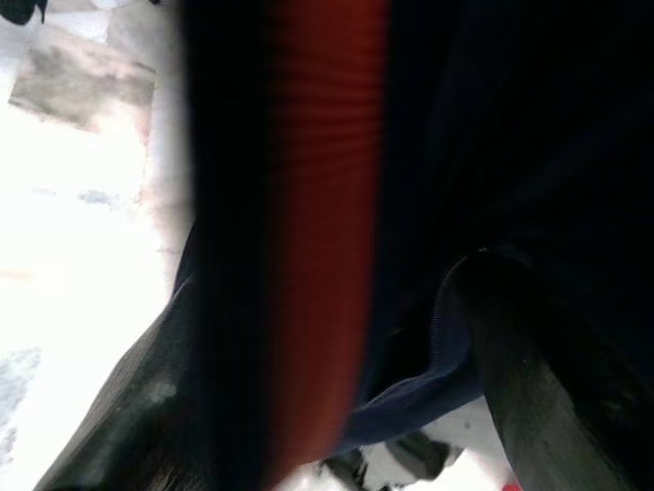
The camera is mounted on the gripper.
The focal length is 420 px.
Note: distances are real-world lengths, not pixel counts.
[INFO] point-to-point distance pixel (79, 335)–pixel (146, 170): 404 mm
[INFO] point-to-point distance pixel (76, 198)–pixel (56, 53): 473 mm
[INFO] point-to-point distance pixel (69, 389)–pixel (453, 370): 792 mm
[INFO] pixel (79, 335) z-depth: 745 mm
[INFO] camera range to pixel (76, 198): 875 mm
